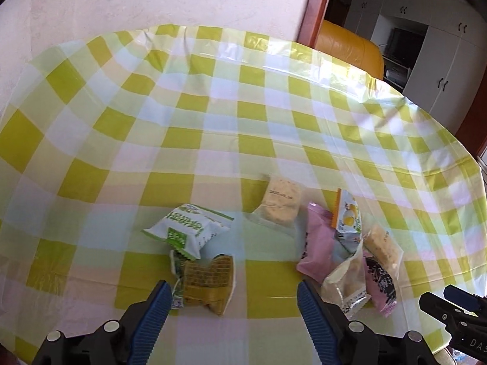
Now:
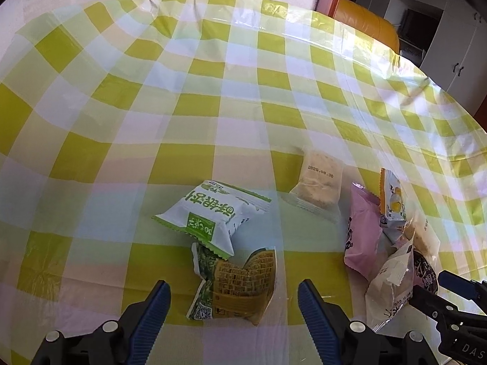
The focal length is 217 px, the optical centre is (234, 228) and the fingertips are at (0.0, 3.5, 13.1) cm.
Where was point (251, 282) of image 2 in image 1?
[210, 277]
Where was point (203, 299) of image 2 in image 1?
[177, 291]
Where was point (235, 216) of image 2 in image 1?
[204, 231]
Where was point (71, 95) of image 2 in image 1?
[76, 125]
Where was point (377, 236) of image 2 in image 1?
[330, 247]
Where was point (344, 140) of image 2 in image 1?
[311, 165]
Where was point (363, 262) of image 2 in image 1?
[316, 269]
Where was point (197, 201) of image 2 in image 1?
[175, 219]
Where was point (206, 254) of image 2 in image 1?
[180, 257]
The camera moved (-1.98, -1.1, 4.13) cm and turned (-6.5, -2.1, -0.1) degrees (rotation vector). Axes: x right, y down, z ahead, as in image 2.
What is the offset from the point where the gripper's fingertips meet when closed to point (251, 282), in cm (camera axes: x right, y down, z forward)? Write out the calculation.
Match in image 1: (210, 277)
Lens distortion: small
Corrected for the turn = (210, 277) rotated by (6.5, 2.1, 0.1) degrees = (218, 252)
Disparity in x = 218 - 251 = -33 px
Pixels from centre = 218 - 234 = -16 px
Depth = (focal length * move right - pixels from centre * move ahead) / disparity = (217 * (-1.98) - (-16) * 4.13) / (-33) = (-429.66 - (-66.08)) / (-33) = -363.58 / (-33) = 11.0 cm
Right of the camera = (x - centre x) * depth / focal length = (251 - 234) * 11.0 / 217 = 0.9 cm
Down from the camera = (y - centre y) * depth / focal length = (282 - 228) * 11.0 / 217 = 2.7 cm
From the fingertips = (right, down, depth) - fingertips = (0.9, 2.7, 11.0) - (0.0, 3.5, 13.1) = (0.9, -0.8, -2.1) cm
Between the fingers? maybe
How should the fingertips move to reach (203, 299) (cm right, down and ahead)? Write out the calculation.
Match in image 1: (177, 291)
Lens distortion: small
Corrected for the turn = (177, 291) rotated by (6.5, 2.1, 0.1) degrees = (187, 265)
Disparity in y = 265 - 299 = -34 px
Pixels from centre = 265 - 228 = 37 px
Depth = (focal length * move down - pixels from centre * move ahead) / disparity = (217 * (-1.1) - 37 * 4.13) / (-34) = (-238.7 - 152.81) / (-34) = -391.51 / (-34) = 11.5 cm
Right of the camera = (x - centre x) * depth / focal length = (203 - 234) * 11.5 / 217 = -1.6 cm
Down from the camera = (y - centre y) * depth / focal length = (299 - 228) * 11.5 / 217 = 3.8 cm
From the fingertips = (right, down, depth) - fingertips = (-1.6, 3.8, 11.5) - (0.0, 3.5, 13.1) = (-1.6, 0.3, -1.6) cm
Between the fingers? yes
